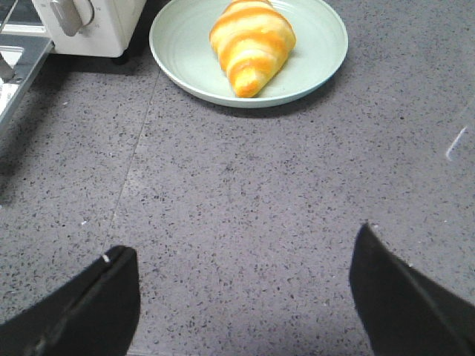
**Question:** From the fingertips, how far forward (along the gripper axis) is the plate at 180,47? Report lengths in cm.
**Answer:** 30.8 centimetres

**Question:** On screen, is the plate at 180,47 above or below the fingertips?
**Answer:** above

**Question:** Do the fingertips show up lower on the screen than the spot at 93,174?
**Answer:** yes

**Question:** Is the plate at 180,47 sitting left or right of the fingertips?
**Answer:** left

